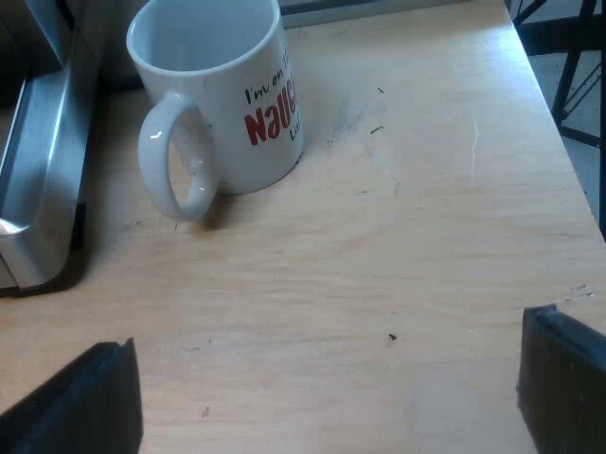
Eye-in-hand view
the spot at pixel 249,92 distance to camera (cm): 29.6
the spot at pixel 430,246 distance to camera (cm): 31.8
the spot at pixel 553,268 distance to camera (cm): 30.1
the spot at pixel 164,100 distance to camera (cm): 28.9
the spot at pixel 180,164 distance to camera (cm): 37.8
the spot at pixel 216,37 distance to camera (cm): 34.4
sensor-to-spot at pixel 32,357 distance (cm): 31.0
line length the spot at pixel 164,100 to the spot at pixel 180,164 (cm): 9.2
